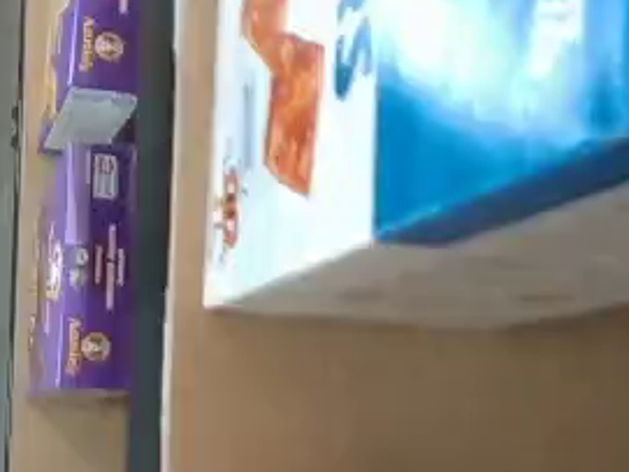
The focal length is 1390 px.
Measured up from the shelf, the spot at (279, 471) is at 0.0 centimeters.
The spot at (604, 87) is 20.5 centimeters above the shelf.
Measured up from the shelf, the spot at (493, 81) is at 17.7 centimeters.
